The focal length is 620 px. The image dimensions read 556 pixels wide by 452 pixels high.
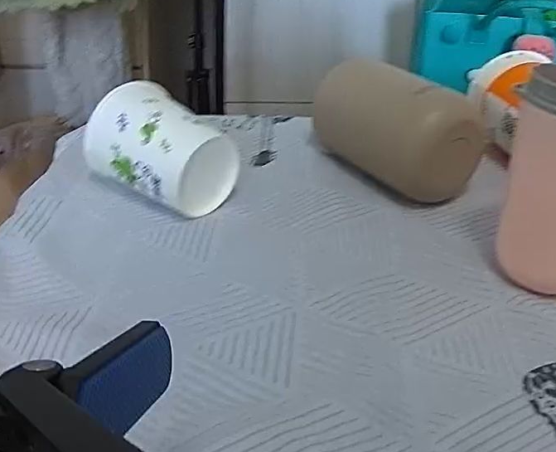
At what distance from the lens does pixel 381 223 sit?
0.372 metres

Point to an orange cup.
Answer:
(502,103)

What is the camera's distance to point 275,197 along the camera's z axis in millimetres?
400

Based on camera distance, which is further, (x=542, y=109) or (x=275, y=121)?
(x=275, y=121)

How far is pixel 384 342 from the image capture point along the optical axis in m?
0.277

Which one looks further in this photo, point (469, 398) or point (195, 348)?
point (195, 348)

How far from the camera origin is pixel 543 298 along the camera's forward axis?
0.999 feet

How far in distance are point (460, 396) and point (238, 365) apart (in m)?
0.095

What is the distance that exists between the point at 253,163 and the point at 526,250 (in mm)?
212

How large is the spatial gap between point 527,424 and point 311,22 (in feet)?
3.104

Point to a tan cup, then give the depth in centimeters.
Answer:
(397, 141), 37.4 centimeters

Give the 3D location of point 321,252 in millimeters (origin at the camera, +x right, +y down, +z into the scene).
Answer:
(24, 15, 344)

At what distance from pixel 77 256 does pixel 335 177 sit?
0.185 metres

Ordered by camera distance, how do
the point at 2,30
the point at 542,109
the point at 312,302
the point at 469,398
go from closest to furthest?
the point at 469,398 < the point at 542,109 < the point at 312,302 < the point at 2,30

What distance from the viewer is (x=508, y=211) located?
0.306m

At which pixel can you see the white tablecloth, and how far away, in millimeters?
(355,300), 306 millimeters

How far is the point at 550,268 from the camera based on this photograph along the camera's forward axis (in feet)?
0.968

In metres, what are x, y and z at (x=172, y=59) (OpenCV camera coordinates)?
(-0.235, -0.359, 1.308)

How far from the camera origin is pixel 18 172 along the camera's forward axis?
1.017m

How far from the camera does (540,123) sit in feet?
0.876
